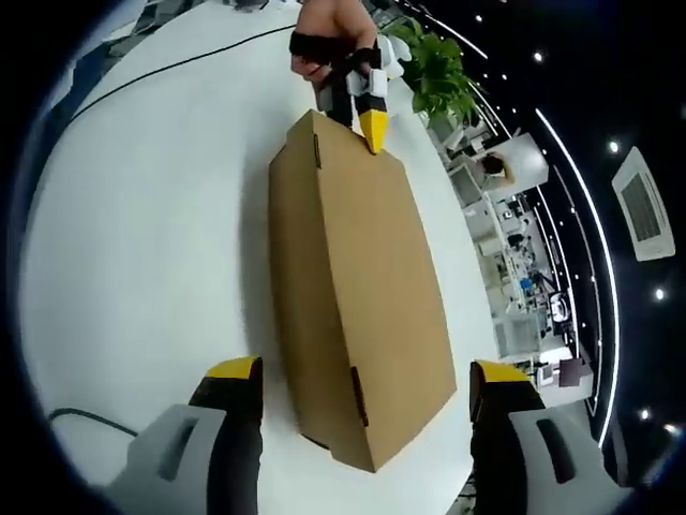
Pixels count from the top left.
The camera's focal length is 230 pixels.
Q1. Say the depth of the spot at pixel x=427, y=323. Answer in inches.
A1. 7.3 in

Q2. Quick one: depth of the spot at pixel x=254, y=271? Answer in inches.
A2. 7.2 in

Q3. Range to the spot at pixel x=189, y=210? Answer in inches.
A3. 5.9 in

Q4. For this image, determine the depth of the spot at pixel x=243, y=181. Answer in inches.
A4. 7.8 in

